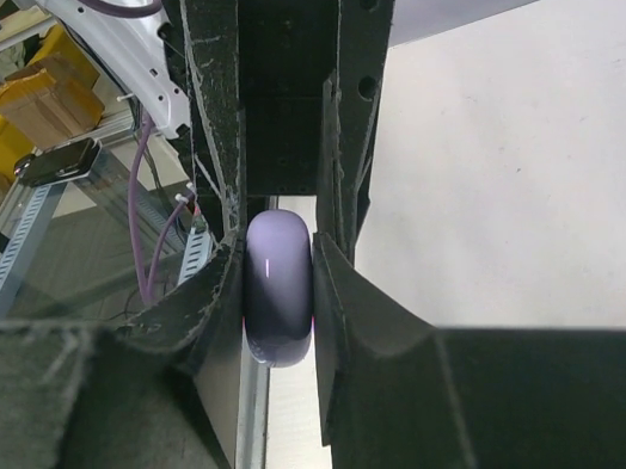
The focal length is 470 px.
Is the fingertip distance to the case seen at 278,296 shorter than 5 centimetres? yes
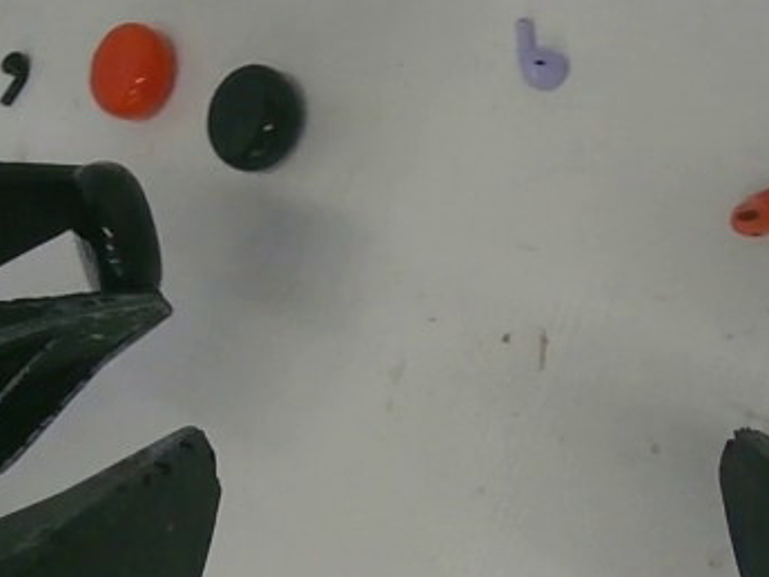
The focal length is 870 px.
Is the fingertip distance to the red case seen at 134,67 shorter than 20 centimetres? no
